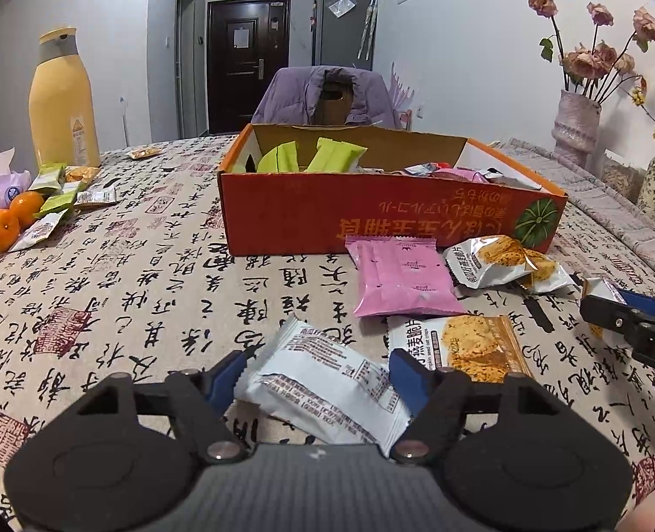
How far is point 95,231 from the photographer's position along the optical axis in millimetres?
284

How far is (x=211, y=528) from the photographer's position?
0.114ft

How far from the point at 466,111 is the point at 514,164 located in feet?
4.163

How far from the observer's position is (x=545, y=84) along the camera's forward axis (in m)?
0.802

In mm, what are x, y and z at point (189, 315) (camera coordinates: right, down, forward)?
(-89, 32, 193)

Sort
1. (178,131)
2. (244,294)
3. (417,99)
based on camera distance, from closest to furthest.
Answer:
(244,294) < (417,99) < (178,131)

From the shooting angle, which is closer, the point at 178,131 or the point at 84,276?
the point at 84,276

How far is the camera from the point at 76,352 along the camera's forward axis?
0.152 meters

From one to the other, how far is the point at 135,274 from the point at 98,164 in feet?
1.495

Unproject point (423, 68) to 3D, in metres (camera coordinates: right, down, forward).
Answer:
(0.612, -1.250, 1.701)

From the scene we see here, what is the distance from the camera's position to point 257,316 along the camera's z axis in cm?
19.7

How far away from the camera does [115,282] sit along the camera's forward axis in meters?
0.214

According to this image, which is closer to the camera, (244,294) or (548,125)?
(244,294)

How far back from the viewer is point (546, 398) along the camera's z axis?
70 mm

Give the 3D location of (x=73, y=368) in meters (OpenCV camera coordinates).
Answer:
(-0.152, 0.060, 0.142)

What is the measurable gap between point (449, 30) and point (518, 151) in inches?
43.19

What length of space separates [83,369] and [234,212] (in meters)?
0.152

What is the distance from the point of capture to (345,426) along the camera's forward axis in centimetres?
12.4

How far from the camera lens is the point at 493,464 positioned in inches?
1.87

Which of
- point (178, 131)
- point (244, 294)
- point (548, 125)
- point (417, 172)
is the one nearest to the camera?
point (244, 294)

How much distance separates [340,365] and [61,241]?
1.075 feet

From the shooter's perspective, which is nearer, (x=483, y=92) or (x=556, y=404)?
(x=556, y=404)

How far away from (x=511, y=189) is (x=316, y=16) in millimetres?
3097
